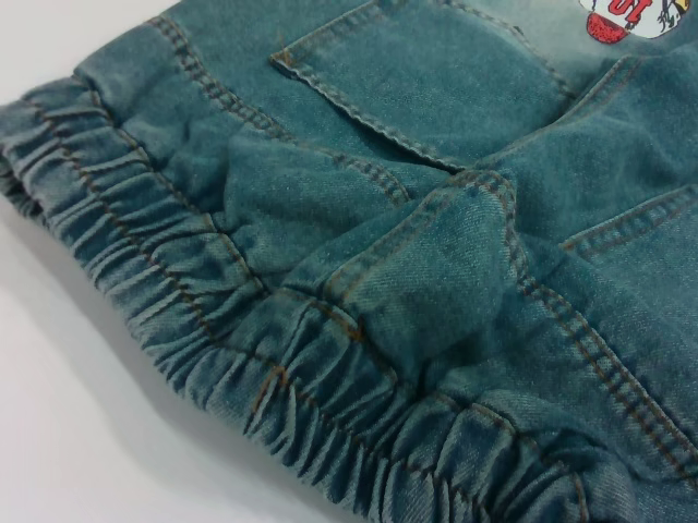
What's the depth of the surface at column 402, row 192 in this frame? Use metres. 0.262
depth check: the surface at column 491, row 463 beyond the surface at column 75, row 100? no
whether the waist at column 251, row 348 is farther from the viewer than the surface at column 517, row 168 no
How far away from the viewer does the surface at column 16, row 104 sit? Use metres. 0.229
distance from the waist at column 251, row 348 to the surface at column 106, row 266? Use metres. 0.056
What's the range from the camera to the surface at column 106, row 266? Use metres. 0.219
